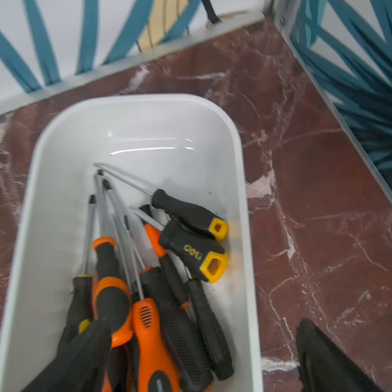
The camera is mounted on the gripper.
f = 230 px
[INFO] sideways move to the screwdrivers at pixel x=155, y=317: 4 cm left
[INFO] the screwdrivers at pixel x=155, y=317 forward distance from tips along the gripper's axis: 6 cm
